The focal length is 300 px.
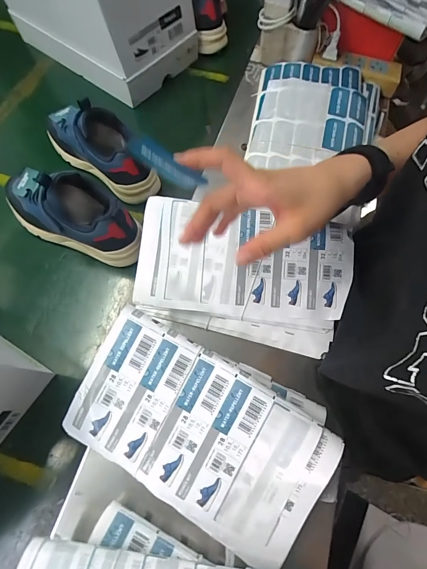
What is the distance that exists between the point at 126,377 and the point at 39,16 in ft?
2.073

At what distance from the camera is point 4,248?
105.7 centimetres

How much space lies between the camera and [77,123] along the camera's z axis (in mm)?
419

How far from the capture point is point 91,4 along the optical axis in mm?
446

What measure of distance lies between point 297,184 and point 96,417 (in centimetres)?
30.1

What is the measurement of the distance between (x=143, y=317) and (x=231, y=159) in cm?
18.4

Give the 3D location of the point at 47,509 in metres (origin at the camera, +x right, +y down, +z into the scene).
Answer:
(-0.175, 0.243, 0.331)

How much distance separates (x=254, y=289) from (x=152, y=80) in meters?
0.457

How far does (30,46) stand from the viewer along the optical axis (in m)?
0.626

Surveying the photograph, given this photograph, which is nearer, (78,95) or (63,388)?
(63,388)

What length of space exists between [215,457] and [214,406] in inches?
1.97

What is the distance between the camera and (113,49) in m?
0.482

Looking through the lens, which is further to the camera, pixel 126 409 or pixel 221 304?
pixel 221 304

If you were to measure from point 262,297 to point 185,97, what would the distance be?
1.525 ft

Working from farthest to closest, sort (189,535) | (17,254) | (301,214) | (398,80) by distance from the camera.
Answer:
(17,254) > (398,80) > (189,535) > (301,214)

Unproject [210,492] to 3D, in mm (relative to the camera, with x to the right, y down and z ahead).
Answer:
(-2, 205, 291)

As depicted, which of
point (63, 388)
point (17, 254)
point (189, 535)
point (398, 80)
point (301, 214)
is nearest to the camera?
point (301, 214)

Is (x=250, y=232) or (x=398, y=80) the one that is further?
(x=398, y=80)

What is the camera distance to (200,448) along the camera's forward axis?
0.988 feet

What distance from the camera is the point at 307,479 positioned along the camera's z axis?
0.279m

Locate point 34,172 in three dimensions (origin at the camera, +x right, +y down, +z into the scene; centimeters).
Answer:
(-24.1, -15.2, 42.9)

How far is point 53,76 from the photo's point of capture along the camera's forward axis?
65.3cm

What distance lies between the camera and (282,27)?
49.9 centimetres
